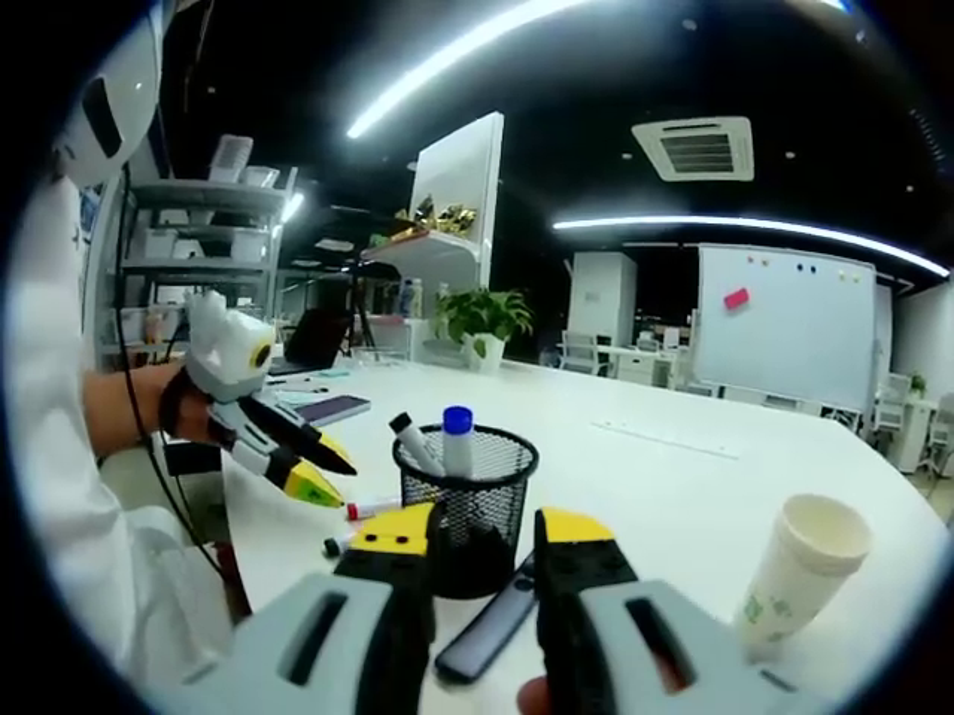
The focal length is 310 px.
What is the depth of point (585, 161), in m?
2.664
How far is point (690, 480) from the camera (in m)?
0.333
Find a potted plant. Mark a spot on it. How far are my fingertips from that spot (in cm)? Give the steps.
Where the fingertips would meet: pixel (517, 486), depth: about 12.8 cm
Potted plant: pixel (482, 316), depth: about 105.5 cm
Forward = object depth - fingertip depth = 105.5 - 12.8 = 92.7 cm
Right of the fingertips: about -4.2 cm
Down from the fingertips: about -19.6 cm
Distance = sqrt(forward^2 + right^2 + down^2) = sqrt(92.7^2 + (-4.2)^2 + (-19.6)^2) = 94.8 cm
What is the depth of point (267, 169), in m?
1.605
